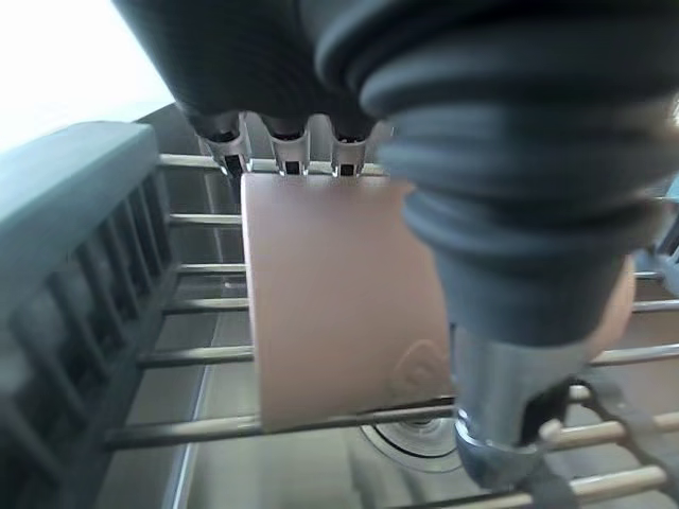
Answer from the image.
Report the depth value at the surface at [300, 218]. Answer: 10.2 cm.
Would you say the surface at [428, 256] or the surface at [254, 30] is farther from the camera? Answer: The surface at [428, 256].
Estimate the real-world distance between the surface at [382, 306] and the surface at [506, 388]. Answer: 3.9 cm.
What's the z-distance of the surface at [382, 306] from the camera? Answer: 9.7 cm.
Camera-to-surface at [178, 97] range? Answer: 8.4 cm.
What distance separates the surface at [506, 388] from the camera? Answer: 6.8 cm.
Does the surface at [348, 199] sit beyond the 5 cm mark from the camera? Reply YES or NO. Answer: YES.
